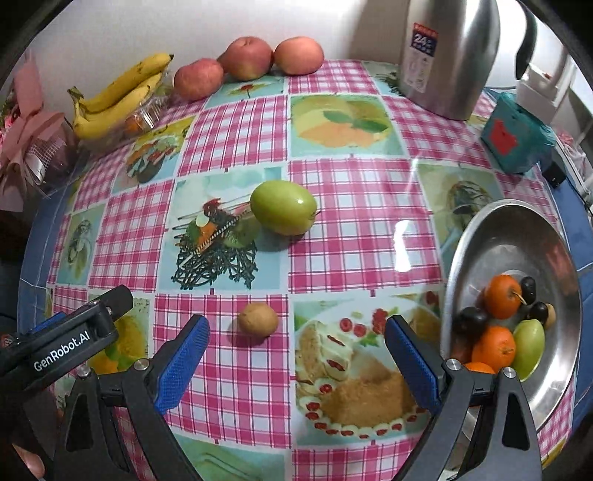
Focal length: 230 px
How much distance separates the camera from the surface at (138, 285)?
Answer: Roughly 7.0 inches.
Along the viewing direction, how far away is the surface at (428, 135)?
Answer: Estimated at 7.7 inches.
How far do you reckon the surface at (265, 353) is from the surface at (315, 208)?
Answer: Estimated: 4.3 inches.
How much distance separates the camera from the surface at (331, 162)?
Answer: The surface at (331, 162) sits about 7.7 inches away.
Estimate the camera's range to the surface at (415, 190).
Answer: Looks like 7.0 inches.
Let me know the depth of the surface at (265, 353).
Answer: About 5.9 inches.
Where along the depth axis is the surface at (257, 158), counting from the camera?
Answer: 8.1 inches, roughly.
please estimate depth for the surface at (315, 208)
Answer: 6.1 inches from the camera.
